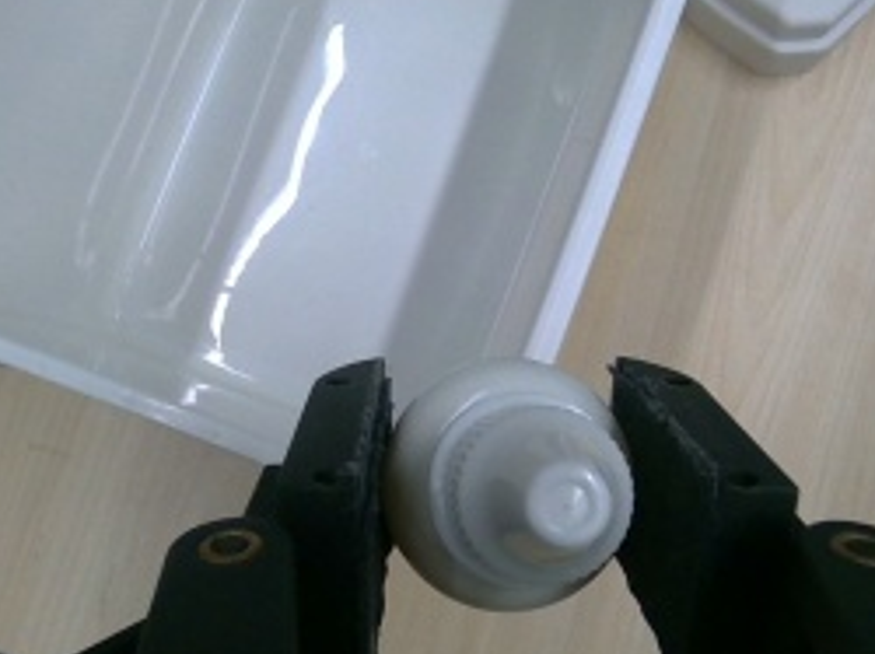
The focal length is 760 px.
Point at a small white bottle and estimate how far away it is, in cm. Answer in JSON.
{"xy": [509, 505], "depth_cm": 8.0}
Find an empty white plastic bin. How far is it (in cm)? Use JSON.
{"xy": [218, 176], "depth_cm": 31.5}
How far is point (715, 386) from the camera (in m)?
0.299
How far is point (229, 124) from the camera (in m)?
0.316
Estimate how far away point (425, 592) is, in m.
0.297
